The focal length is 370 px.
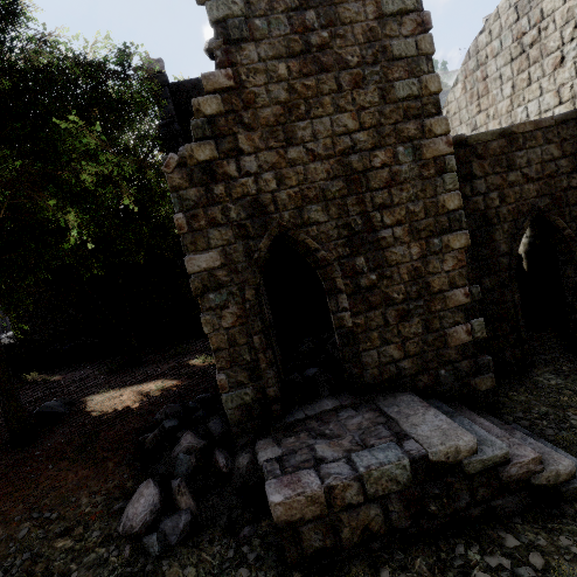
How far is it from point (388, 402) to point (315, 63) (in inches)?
278

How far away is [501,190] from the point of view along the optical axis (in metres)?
9.84

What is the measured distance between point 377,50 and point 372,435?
7.61 meters

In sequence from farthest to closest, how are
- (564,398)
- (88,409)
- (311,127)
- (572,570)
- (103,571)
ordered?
(88,409) → (564,398) → (311,127) → (103,571) → (572,570)

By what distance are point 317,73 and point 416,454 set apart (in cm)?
731

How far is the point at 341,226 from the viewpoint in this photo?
26.0ft

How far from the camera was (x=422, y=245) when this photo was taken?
832cm

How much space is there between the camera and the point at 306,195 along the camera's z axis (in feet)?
25.4

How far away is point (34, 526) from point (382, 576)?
20.9 ft

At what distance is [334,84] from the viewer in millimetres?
7676

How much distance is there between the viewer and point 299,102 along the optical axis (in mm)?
7565

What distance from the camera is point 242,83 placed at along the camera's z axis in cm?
732

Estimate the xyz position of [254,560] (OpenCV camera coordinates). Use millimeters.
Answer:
(-576, 4391, 6025)

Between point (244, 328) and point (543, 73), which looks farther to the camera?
point (543, 73)

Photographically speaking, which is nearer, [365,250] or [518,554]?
[518,554]

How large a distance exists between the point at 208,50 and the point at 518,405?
33.7 feet

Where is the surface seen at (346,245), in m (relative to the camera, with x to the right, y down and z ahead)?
(1.19, -0.90, 7.99)

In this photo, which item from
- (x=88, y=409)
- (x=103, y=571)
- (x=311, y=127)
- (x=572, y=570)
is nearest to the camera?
(x=572, y=570)

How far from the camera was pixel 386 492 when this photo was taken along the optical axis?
236 inches

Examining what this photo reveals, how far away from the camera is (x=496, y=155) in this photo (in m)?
9.73

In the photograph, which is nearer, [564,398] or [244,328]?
[244,328]

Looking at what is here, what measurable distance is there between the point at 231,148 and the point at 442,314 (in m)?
5.76

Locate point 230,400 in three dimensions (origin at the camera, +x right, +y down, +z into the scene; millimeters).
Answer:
(-1229, 2322, 7732)
